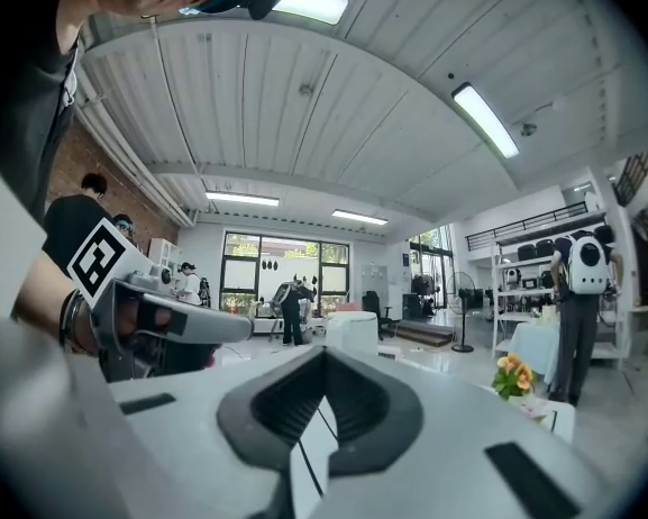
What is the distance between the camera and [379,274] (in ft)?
14.871

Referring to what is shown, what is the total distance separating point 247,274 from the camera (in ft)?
13.741

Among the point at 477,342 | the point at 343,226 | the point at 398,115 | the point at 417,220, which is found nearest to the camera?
the point at 398,115

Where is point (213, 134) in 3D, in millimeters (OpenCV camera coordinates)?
(-1330, -1520, 1587)

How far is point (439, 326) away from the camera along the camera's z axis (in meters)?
3.224

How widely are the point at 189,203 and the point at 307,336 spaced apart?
13.301 ft

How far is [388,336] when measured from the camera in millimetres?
3643

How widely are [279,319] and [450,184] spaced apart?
447.2cm

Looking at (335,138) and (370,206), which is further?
(370,206)

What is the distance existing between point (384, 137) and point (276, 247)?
11.841 ft

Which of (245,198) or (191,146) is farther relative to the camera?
(245,198)

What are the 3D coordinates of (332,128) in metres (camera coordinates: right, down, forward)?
(0.094, -1.479, 1.655)

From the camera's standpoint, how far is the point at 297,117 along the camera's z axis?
4.945 feet

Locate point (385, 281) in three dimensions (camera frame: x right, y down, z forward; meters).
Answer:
(1.733, 0.612, 4.566)

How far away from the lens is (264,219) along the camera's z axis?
13.376 ft

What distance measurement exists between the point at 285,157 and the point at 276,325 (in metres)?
3.511

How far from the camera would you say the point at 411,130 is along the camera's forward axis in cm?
154.4

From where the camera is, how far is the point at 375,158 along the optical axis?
6.806 feet

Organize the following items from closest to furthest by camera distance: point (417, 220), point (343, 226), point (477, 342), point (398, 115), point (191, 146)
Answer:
1. point (398, 115)
2. point (191, 146)
3. point (477, 342)
4. point (417, 220)
5. point (343, 226)

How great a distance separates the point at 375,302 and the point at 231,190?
13.017ft

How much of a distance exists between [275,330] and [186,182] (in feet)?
11.967

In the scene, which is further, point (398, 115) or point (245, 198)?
point (245, 198)

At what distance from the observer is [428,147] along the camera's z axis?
1726mm
